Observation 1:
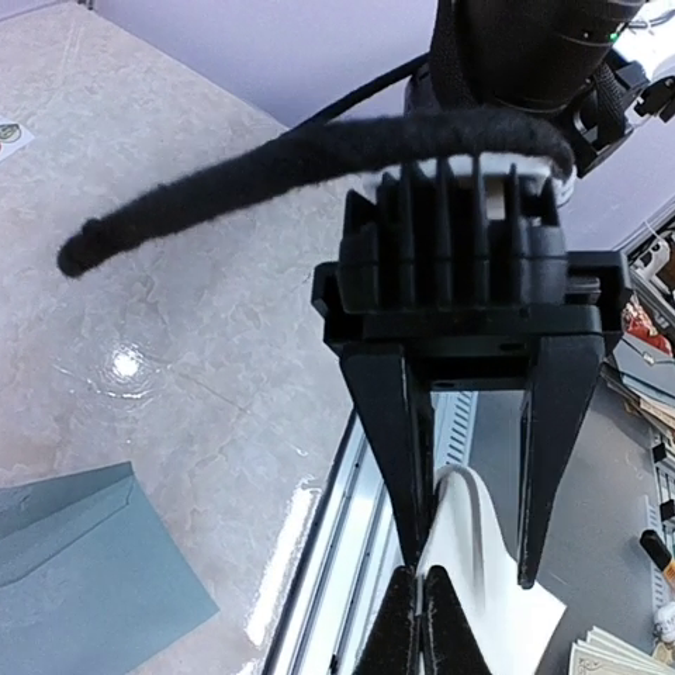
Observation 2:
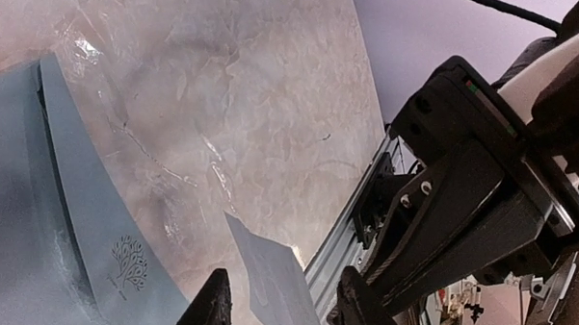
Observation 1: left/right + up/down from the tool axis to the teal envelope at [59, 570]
222 mm to the left; 146 mm down.

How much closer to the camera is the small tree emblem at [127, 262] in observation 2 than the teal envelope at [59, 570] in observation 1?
82 mm.

